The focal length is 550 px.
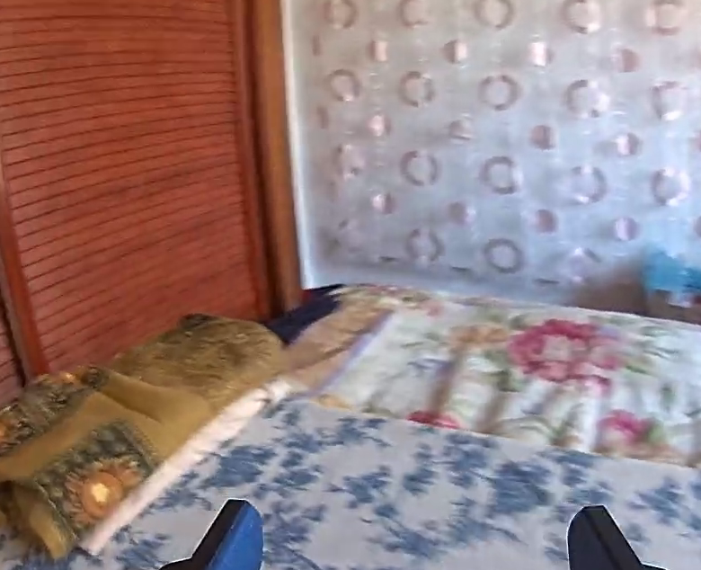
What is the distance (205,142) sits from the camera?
1.22 metres

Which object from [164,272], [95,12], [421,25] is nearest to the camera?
[95,12]

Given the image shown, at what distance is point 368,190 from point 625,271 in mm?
1077

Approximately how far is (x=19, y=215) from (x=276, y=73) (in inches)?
61.58

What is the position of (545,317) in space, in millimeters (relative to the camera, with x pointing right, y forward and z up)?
(487, 1323, -75)

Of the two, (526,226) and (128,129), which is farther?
(526,226)

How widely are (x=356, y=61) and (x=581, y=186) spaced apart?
3.334 feet

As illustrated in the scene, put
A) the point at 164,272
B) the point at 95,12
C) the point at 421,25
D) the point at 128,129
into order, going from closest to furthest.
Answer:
1. the point at 95,12
2. the point at 128,129
3. the point at 164,272
4. the point at 421,25

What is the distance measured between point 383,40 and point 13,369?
5.891 ft

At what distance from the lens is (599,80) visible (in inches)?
68.48

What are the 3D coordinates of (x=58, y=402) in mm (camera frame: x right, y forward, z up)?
(-273, 453, -98)

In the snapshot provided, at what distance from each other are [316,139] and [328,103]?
0.548 ft

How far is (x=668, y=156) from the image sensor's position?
1705mm

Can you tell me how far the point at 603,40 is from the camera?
66.48 inches

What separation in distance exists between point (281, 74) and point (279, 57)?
0.08m

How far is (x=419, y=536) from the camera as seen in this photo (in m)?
0.35

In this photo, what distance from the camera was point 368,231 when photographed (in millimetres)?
2355

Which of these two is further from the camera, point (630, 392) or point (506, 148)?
point (506, 148)

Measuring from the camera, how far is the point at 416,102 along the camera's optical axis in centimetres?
208.3

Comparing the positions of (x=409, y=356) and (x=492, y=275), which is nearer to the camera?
(x=409, y=356)

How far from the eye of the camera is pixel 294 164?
2412 millimetres

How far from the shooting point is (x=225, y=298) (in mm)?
1317

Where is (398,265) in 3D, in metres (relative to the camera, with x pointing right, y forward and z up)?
(0.201, 2.332, 0.082)
